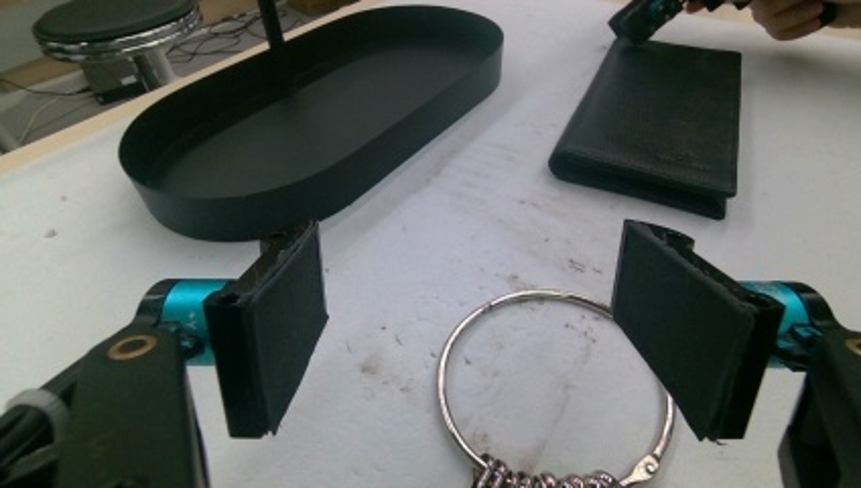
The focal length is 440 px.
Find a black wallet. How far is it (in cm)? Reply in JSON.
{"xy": [646, 147], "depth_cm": 24.8}
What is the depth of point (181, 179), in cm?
27.0
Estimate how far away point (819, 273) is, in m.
0.201
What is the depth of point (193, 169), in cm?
27.7
